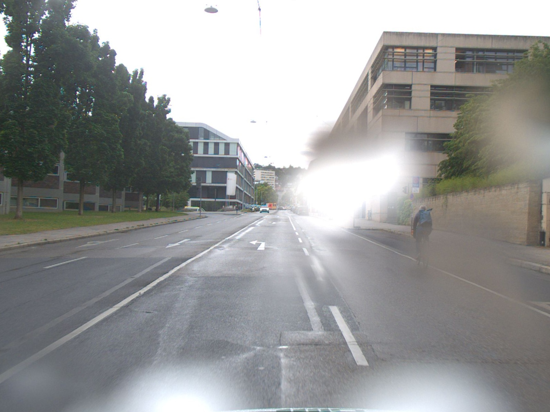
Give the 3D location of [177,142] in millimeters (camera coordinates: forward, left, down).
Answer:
(73183, 12793, -7952)

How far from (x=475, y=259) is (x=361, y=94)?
177 ft

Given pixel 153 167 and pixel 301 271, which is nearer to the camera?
pixel 301 271

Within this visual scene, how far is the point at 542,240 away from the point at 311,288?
16.2 metres

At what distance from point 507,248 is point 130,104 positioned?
36.1 m

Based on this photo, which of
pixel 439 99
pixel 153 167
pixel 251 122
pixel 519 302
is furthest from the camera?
pixel 153 167

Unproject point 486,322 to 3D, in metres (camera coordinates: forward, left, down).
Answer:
(7.41, -2.85, 1.50)

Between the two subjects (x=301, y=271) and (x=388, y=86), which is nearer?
(x=301, y=271)

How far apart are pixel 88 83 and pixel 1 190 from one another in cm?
1000

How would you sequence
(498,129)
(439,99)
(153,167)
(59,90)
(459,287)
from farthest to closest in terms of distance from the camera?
(153,167) → (439,99) → (59,90) → (498,129) → (459,287)

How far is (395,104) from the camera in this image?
60.2 meters

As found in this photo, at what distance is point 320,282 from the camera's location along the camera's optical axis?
11.0 meters

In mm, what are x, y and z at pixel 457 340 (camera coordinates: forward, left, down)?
(6293, -2084, 1469)

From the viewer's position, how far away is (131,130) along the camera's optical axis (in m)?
55.4

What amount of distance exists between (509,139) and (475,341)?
27.9 meters

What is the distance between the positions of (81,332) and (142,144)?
4968cm

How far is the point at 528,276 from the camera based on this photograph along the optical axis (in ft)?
44.0

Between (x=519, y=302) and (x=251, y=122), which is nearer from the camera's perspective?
(x=519, y=302)

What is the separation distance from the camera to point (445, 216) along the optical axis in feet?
113

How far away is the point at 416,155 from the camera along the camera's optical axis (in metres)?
53.9

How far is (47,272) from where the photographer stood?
12.6 metres

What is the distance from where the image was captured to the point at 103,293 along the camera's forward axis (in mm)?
9710

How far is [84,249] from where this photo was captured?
1902 cm
